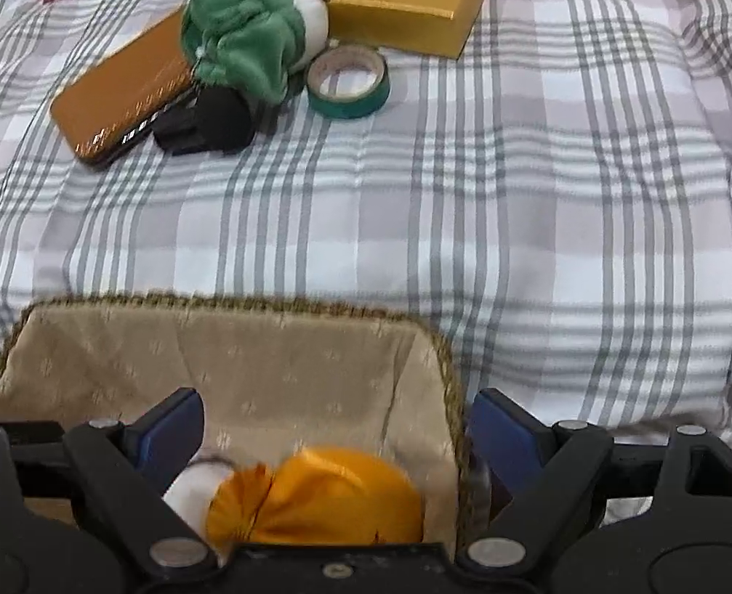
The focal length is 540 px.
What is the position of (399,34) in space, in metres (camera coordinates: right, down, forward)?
(0.021, -0.152, 0.290)

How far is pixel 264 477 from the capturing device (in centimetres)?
22.4

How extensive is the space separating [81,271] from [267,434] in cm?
14.0

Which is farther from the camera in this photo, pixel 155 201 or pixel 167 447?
pixel 155 201

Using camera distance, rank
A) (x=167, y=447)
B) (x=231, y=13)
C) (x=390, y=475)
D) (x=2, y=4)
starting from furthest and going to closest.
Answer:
(x=2, y=4)
(x=231, y=13)
(x=390, y=475)
(x=167, y=447)

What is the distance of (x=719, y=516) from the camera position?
5.8 centimetres

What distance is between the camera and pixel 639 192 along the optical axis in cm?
23.5

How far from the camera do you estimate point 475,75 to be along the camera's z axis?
0.287 m

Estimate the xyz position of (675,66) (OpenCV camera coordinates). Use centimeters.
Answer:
(18.0, -12.9, 25.6)

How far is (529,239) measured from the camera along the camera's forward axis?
0.783ft

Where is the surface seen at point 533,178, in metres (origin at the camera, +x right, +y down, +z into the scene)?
(0.079, -0.055, 0.243)

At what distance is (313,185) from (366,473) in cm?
13.6

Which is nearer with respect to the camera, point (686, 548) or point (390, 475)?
point (686, 548)

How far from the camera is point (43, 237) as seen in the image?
27.8cm

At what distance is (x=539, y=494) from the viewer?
0.235ft

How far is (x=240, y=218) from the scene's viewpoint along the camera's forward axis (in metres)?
0.260

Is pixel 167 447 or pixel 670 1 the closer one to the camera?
pixel 167 447

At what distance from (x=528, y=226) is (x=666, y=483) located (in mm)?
182

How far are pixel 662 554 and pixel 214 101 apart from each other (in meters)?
0.278

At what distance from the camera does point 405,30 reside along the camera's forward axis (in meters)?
0.286

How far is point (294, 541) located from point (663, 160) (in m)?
0.243

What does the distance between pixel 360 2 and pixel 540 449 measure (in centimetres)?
27.1

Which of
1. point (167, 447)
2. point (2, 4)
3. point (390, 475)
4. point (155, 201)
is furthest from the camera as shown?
point (2, 4)
